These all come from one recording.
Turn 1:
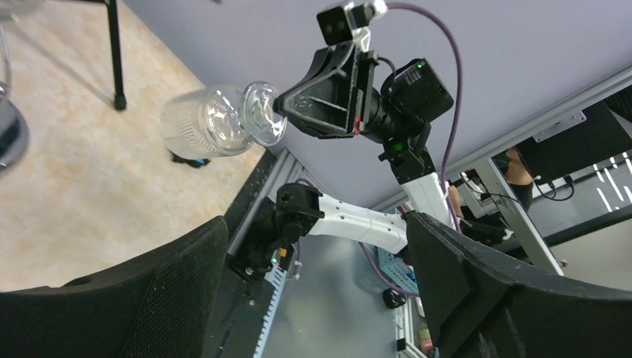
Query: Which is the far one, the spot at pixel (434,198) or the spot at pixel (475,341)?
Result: the spot at pixel (434,198)
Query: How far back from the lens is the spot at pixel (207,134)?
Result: 0.281m
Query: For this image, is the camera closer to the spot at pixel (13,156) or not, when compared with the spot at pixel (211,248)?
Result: no
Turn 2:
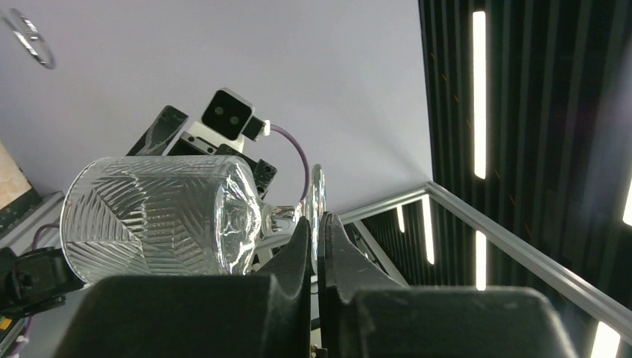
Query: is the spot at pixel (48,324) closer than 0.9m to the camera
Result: yes
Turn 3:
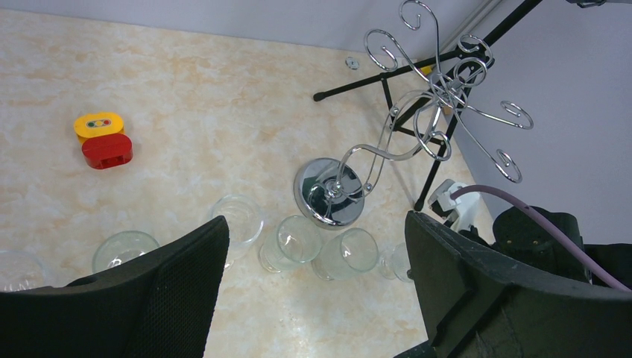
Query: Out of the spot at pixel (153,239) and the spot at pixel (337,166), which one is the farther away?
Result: the spot at pixel (337,166)
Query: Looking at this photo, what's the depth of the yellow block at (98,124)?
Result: 0.477m
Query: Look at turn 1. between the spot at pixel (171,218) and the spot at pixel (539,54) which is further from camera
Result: the spot at pixel (539,54)
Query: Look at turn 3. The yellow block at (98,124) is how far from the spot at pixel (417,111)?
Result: 0.601m
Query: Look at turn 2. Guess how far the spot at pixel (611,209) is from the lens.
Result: 1.652m
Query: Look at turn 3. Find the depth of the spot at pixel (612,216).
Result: 0.658m
